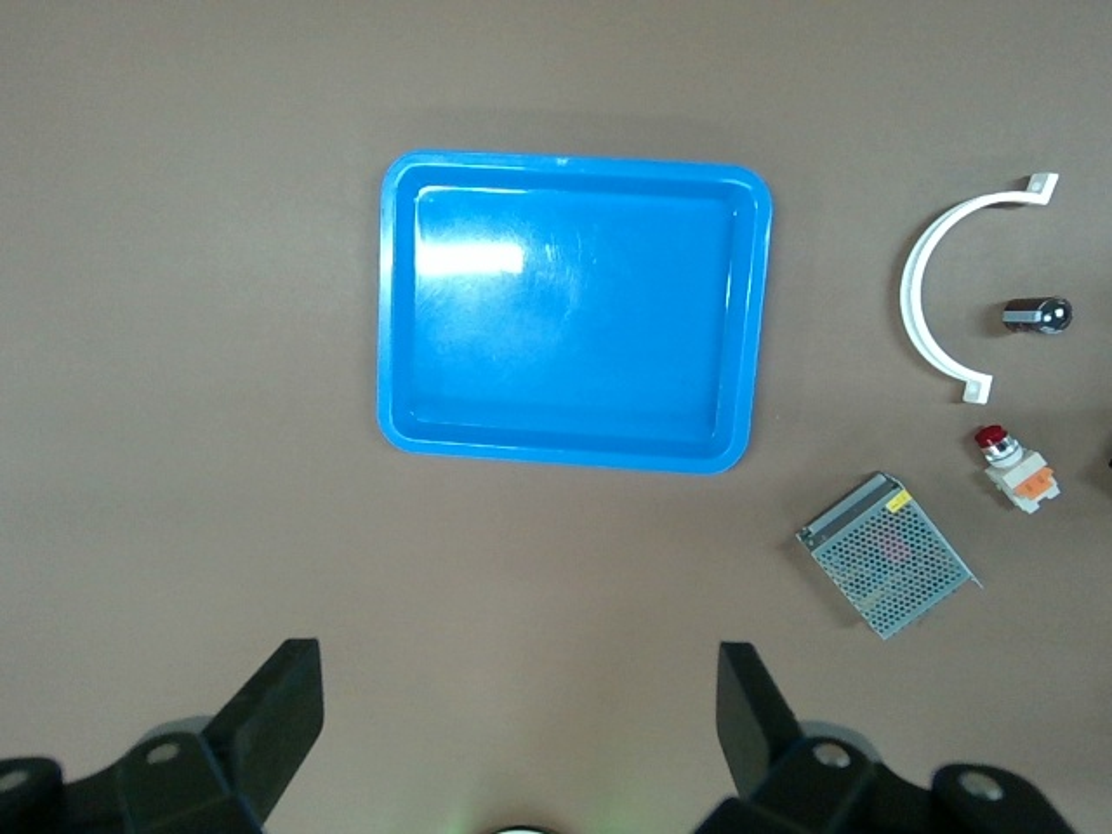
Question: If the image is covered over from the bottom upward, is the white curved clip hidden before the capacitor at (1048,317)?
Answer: No

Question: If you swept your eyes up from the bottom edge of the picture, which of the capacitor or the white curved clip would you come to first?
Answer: The capacitor

